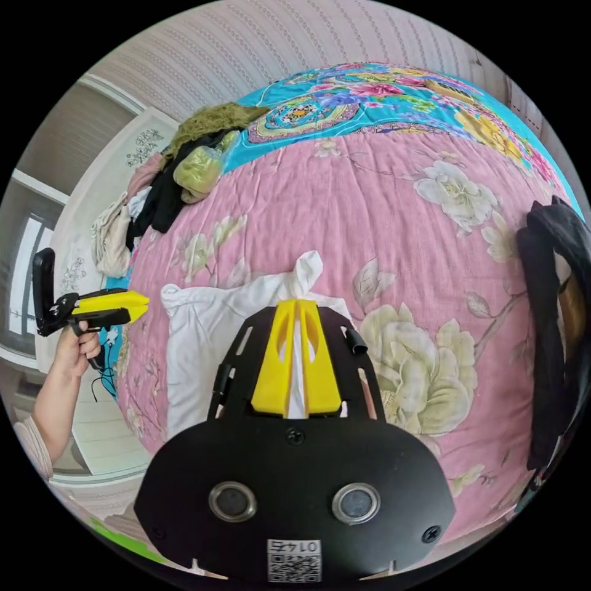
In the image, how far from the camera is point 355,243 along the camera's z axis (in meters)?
0.185

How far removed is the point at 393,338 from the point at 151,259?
1.987 ft

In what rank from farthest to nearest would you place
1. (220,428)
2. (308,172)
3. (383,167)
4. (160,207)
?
1. (160,207)
2. (308,172)
3. (383,167)
4. (220,428)

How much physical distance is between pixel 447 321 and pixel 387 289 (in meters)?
0.074

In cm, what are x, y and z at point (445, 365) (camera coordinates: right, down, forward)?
(15.3, 6.6, 12.8)

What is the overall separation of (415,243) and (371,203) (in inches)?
2.96

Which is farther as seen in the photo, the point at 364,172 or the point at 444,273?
the point at 364,172

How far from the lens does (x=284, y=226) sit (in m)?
0.225

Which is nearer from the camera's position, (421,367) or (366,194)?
(421,367)

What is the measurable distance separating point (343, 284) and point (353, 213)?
9.1 centimetres

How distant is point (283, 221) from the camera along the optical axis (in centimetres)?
22.8

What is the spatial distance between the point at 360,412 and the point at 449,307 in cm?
16.2

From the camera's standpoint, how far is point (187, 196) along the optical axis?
0.334 metres

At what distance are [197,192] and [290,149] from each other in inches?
8.88

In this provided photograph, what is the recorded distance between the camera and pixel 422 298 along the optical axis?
150 millimetres

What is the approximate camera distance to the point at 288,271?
21.4cm

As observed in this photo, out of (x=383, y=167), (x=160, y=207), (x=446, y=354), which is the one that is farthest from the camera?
(x=160, y=207)

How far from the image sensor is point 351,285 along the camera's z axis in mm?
184

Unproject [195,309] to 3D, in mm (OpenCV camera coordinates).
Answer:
(-165, 13, 252)

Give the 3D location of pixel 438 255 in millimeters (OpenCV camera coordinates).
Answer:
(155, -50, 146)

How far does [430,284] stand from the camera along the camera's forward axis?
0.147 metres

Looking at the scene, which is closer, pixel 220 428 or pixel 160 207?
pixel 220 428

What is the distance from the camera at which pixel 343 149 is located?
0.726 feet
